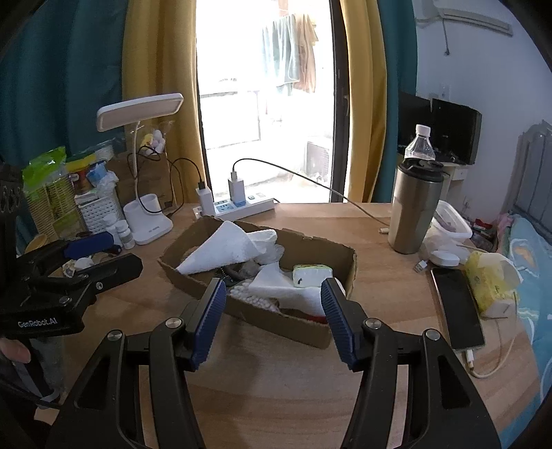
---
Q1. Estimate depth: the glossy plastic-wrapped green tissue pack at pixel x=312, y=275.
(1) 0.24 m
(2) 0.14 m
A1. (1) 0.24 m

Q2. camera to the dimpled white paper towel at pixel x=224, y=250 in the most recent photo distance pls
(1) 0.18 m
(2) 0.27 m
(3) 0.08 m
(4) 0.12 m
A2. (2) 0.27 m

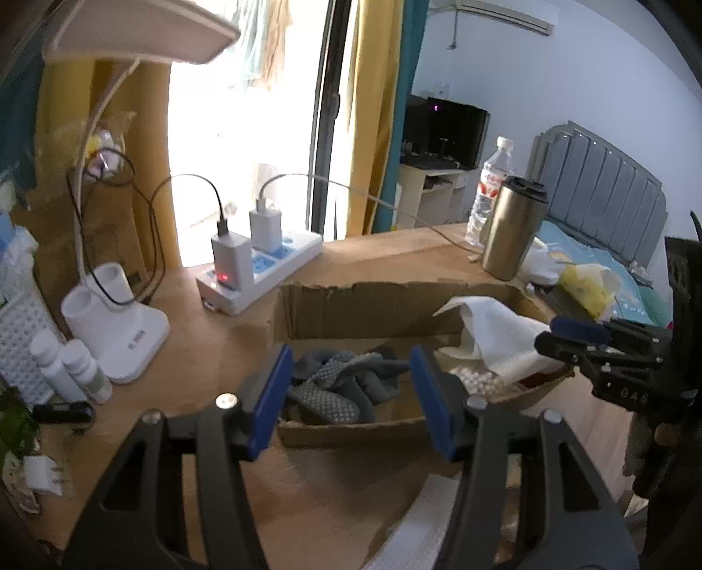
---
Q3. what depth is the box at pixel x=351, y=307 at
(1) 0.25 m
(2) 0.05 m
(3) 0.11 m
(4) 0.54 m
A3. (1) 0.25 m

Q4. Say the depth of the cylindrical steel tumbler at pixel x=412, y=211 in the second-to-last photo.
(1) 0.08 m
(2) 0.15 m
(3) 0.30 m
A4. (3) 0.30 m

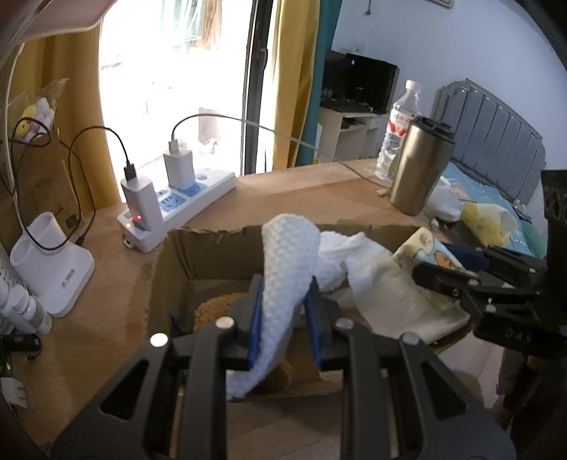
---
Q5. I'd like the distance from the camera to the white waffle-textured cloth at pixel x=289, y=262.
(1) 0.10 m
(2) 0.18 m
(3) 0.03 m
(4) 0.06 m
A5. (1) 0.10 m

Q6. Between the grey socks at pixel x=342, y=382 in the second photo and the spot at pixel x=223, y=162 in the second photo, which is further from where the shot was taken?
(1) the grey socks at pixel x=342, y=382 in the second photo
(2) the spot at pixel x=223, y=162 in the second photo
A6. (2) the spot at pixel x=223, y=162 in the second photo

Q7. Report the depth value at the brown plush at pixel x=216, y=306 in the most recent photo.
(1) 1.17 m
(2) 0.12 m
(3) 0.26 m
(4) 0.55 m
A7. (2) 0.12 m

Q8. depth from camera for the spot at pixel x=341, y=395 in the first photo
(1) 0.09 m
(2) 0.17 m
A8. (2) 0.17 m

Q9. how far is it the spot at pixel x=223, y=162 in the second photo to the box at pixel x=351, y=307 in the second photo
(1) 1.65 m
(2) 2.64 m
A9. (1) 1.65 m

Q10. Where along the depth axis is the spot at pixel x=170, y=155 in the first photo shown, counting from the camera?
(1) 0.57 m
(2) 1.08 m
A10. (1) 0.57 m

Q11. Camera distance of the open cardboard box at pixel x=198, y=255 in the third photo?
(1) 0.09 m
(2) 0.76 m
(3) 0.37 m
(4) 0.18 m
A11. (4) 0.18 m

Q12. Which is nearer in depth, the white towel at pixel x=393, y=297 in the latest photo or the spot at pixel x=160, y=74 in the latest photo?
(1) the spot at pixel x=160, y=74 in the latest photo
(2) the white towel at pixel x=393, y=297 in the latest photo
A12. (2) the white towel at pixel x=393, y=297 in the latest photo

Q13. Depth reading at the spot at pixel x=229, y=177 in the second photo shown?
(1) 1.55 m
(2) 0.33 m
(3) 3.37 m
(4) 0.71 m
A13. (1) 1.55 m

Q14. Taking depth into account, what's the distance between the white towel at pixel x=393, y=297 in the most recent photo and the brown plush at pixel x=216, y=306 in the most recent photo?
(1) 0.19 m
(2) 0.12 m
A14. (2) 0.12 m

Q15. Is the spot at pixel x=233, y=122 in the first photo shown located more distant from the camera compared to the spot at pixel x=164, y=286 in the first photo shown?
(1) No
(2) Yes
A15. (2) Yes

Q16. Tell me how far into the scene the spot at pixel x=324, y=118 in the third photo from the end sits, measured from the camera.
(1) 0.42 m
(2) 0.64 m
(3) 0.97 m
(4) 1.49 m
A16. (4) 1.49 m

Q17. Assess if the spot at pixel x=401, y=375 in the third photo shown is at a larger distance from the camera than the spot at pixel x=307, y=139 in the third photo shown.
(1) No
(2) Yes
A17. (1) No

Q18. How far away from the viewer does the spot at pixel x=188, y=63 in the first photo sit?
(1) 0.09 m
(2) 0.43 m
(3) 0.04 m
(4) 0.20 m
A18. (2) 0.43 m

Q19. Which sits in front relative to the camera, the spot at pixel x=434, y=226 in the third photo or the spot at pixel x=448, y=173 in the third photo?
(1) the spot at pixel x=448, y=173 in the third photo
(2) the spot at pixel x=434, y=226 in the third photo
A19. (2) the spot at pixel x=434, y=226 in the third photo

